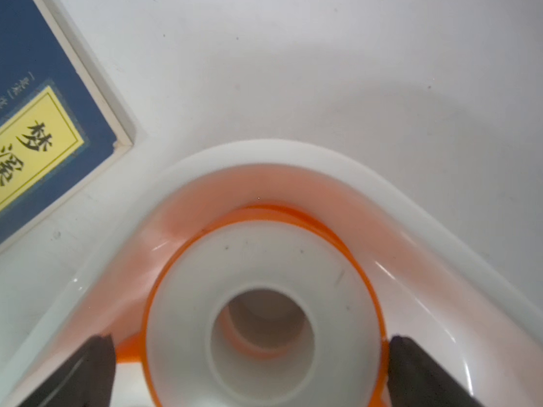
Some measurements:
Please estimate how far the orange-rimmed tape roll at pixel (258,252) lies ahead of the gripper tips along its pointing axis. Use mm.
13 mm.
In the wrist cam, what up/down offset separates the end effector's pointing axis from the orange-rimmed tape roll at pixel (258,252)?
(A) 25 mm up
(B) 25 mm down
A
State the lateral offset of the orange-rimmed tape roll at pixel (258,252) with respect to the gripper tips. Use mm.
4 mm right.
